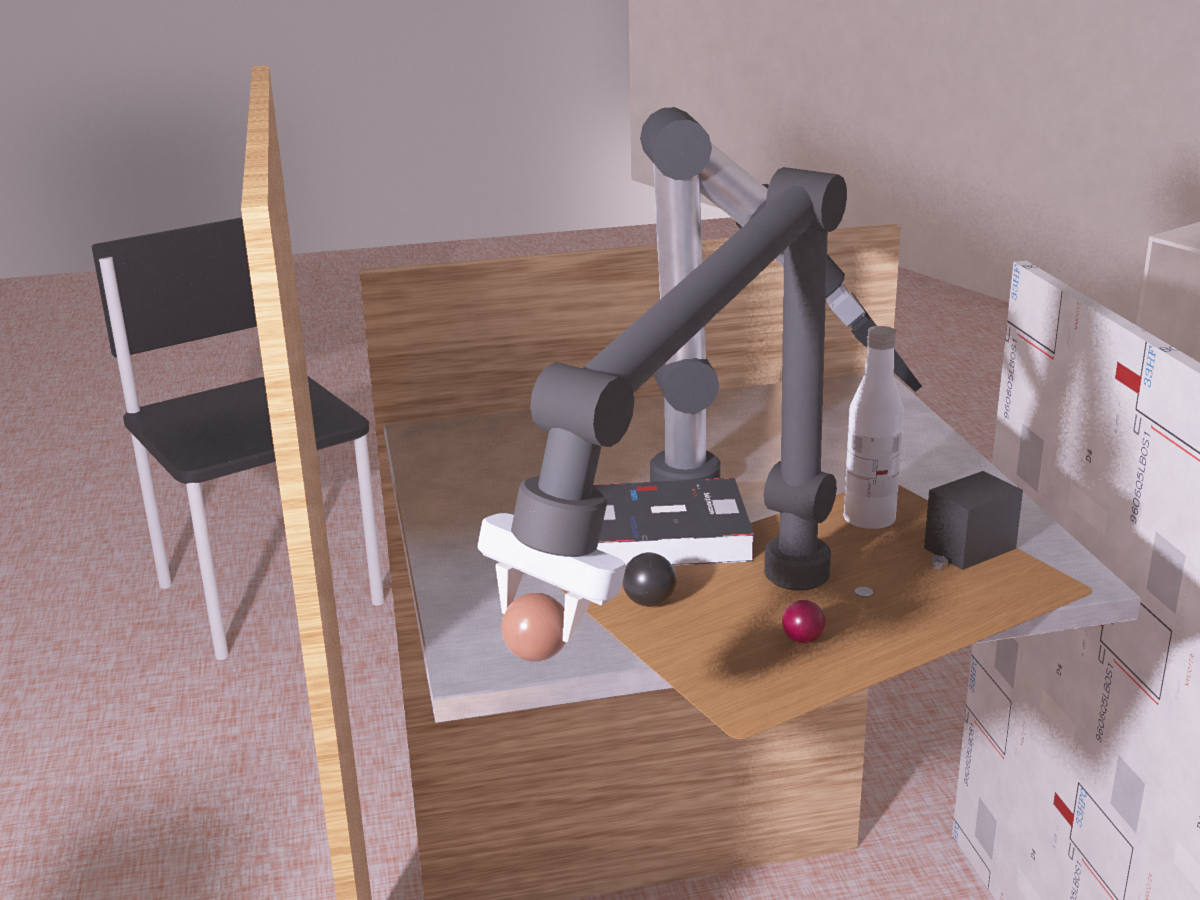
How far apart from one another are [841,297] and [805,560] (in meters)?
0.333

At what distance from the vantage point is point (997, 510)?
1488 millimetres

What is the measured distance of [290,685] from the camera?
9.591 feet

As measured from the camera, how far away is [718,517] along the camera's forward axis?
154.5 centimetres

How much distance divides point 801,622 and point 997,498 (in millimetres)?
293

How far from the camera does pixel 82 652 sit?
305.9cm

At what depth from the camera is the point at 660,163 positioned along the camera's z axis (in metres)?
1.483

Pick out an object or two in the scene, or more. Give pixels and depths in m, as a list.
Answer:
- bottle [874, 438]: 1.533 m
- block [973, 519]: 1.470 m

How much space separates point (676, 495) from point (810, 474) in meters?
0.223

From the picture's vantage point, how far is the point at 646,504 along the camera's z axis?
1578 millimetres

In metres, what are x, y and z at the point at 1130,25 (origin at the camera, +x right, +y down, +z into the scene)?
(1.671, -1.337, 4.328)

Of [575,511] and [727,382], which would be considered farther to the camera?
[727,382]

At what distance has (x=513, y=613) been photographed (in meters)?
1.071

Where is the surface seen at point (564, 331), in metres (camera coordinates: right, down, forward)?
(-0.049, -0.164, 1.904)

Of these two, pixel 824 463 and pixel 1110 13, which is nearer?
pixel 824 463

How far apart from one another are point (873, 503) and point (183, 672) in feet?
6.260

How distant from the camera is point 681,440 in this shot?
1.641 metres

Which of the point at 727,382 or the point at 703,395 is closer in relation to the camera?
the point at 703,395
